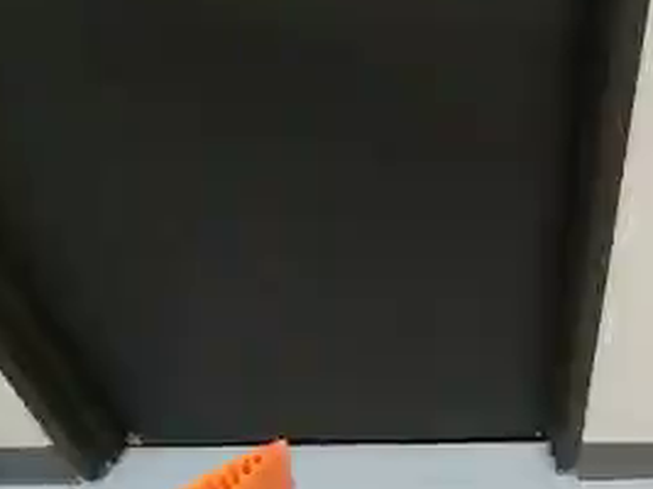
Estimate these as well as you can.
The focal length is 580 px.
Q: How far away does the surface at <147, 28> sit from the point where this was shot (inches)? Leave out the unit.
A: 32.8
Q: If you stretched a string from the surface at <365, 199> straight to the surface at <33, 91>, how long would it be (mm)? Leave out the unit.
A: 439
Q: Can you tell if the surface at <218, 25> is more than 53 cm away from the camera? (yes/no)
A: yes
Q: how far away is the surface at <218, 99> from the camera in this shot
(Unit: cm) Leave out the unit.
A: 85.6
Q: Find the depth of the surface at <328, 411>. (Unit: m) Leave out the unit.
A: 1.136
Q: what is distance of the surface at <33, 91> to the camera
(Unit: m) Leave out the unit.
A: 0.917
